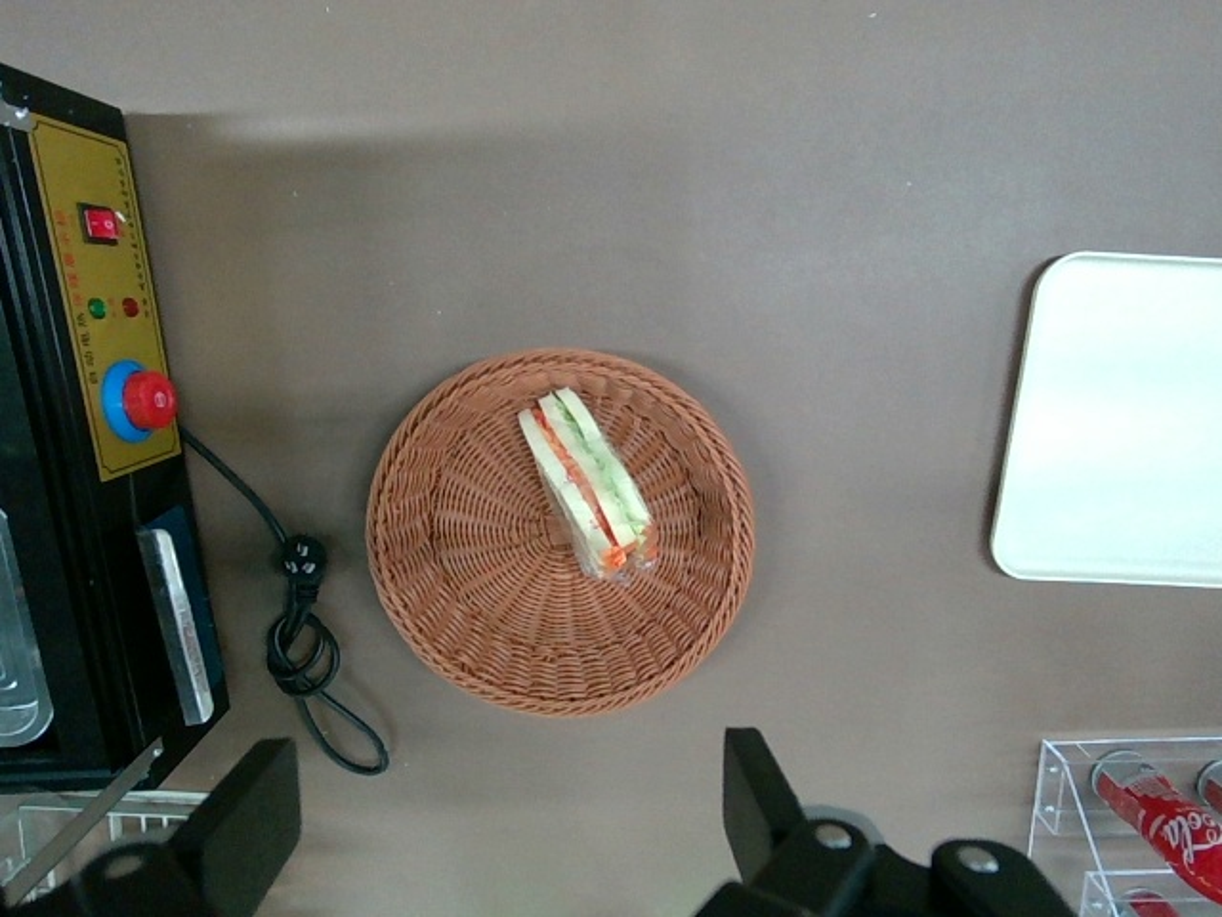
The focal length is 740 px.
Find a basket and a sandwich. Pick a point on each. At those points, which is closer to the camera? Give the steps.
Basket: at (476, 612), depth ≈ 61.5 cm
Sandwich: at (589, 482), depth ≈ 50.7 cm
Compare the depths: 50.7 < 61.5
Closer to the camera: sandwich
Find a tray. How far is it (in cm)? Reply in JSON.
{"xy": [1127, 421], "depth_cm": 59.6}
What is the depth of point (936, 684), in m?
0.649
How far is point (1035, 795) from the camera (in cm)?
67.4
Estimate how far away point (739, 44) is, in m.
0.536
